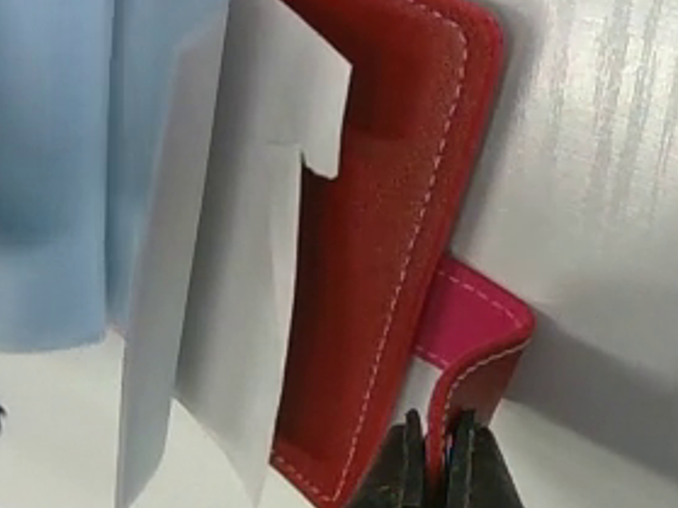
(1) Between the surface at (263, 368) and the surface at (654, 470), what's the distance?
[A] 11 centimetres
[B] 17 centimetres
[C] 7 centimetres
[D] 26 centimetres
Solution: C
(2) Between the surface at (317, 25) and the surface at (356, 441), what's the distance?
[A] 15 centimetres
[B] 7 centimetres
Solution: B
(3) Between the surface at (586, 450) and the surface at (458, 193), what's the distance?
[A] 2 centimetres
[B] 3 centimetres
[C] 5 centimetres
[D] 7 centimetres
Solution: C
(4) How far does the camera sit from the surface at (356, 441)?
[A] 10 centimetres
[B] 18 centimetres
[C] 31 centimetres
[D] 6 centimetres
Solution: B
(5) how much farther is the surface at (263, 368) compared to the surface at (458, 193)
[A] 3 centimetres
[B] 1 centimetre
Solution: A
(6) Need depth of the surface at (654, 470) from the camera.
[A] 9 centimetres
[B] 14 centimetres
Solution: B
